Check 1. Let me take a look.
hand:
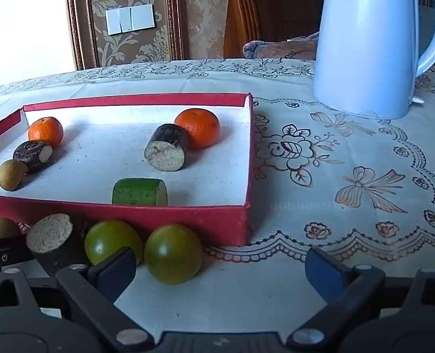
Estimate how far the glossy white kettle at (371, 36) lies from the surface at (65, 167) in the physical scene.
The surface at (65, 167) and the glossy white kettle at (371, 36) sit about 0.379 m from each other.

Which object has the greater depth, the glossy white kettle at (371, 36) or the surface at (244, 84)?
When the glossy white kettle at (371, 36) and the surface at (244, 84) are compared by camera distance, the farther is the surface at (244, 84).

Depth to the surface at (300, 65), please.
The depth of the surface at (300, 65) is 0.569 m.

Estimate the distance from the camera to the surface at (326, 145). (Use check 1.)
Along the camera's viewing axis, the surface at (326, 145) is 0.284 m out.

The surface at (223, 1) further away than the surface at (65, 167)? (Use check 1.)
yes

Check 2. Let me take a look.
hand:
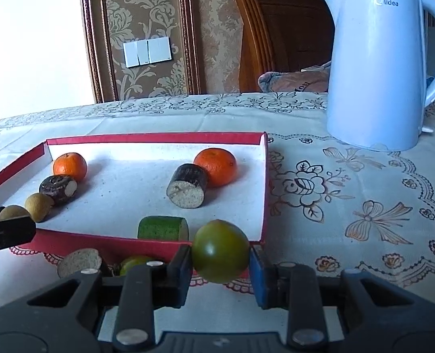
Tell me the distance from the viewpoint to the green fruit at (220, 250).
Looking through the camera, the green fruit at (220, 250) is about 0.132 m away.

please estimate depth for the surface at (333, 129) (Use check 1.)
The z-distance from the camera to the surface at (333, 129) is 0.312 m.

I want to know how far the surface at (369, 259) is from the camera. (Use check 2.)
The camera sees the surface at (369, 259) at a depth of 0.197 m.

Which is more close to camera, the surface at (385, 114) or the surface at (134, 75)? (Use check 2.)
Of the surface at (385, 114) and the surface at (134, 75), the one in front from the camera's view is the surface at (385, 114).

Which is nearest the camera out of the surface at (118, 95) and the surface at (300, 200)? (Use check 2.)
The surface at (118, 95) and the surface at (300, 200) differ in depth, and the closer of them is the surface at (300, 200).

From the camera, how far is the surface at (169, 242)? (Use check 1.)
As far as I can tell, the surface at (169, 242) is 0.152 m from the camera.

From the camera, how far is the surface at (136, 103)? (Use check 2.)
Seen from the camera, the surface at (136, 103) lies at a depth of 0.657 m.

